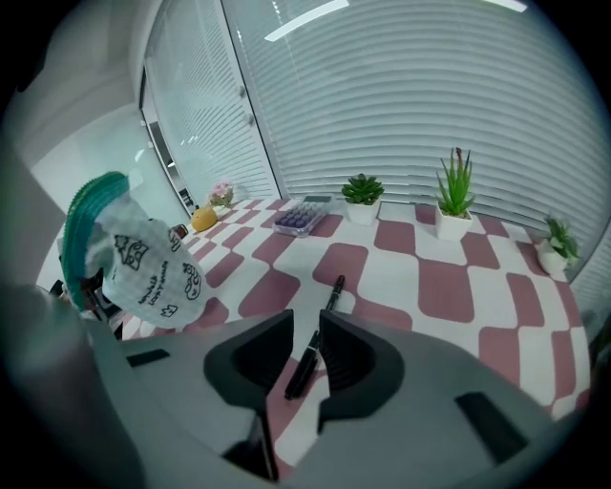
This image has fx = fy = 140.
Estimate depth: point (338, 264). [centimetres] Looks like 20.1 centimetres.
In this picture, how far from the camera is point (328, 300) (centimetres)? 15.4 centimetres, roughly.
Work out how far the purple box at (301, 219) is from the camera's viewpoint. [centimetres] Close to 27.5 centimetres.
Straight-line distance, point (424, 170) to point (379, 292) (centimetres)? The distance is about 28.6 centimetres.
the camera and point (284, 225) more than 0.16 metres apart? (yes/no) Yes
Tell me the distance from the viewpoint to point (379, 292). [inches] Depth: 5.9 inches.
